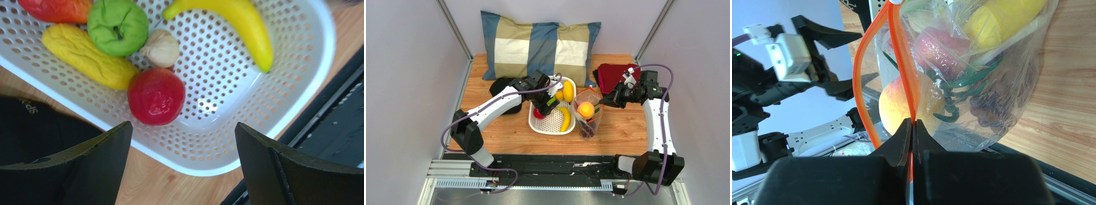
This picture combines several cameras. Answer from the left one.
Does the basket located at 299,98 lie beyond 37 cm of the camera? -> No
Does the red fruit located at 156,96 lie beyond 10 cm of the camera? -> Yes
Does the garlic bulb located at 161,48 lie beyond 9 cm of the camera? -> Yes
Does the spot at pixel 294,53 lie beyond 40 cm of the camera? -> No
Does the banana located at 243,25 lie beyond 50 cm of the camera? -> No
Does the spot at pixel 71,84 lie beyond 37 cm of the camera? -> No
